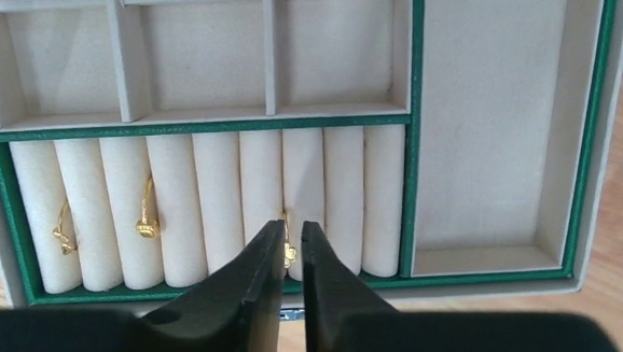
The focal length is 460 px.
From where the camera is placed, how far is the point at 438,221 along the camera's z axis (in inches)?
7.58

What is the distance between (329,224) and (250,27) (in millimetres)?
78

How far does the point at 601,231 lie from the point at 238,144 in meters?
0.203

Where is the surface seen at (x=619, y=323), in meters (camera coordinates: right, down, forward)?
(0.178, 0.085, 0.267)

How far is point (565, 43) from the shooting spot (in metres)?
0.170

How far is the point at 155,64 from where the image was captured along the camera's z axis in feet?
0.544

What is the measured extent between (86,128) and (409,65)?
4.44 inches

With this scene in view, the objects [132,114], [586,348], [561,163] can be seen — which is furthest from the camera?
[561,163]

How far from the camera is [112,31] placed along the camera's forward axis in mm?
150

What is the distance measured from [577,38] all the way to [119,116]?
0.167 meters

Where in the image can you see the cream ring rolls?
(215,197)

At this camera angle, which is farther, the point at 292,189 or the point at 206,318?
the point at 292,189

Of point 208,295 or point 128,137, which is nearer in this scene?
point 208,295

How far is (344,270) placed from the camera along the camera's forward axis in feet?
0.328

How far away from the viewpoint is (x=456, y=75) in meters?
0.173

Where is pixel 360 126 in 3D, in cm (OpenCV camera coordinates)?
(1.8, -1.8, 16.7)

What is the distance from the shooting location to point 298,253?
0.181 metres

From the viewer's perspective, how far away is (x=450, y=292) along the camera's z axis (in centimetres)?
18.3
